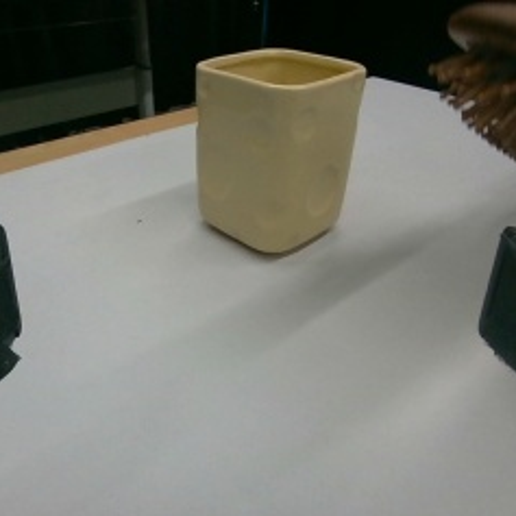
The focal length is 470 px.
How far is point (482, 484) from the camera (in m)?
0.180
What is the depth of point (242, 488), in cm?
17.6
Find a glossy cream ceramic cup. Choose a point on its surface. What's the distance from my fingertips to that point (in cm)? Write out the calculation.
Where the fingertips would meet: at (258, 288), depth ≈ 11.2 cm
Glossy cream ceramic cup: at (277, 94), depth ≈ 24.4 cm
Forward = object depth − fingertip depth = 24.4 − 11.2 = 13.2 cm
Right of the fingertips ≈ 2.3 cm
Down from the fingertips ≈ -9.2 cm
Straight-line distance = √(forward² + right² + down²) = √(13.2² + 2.3² + (-9.2)²) = 16.3 cm
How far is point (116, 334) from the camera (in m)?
0.243
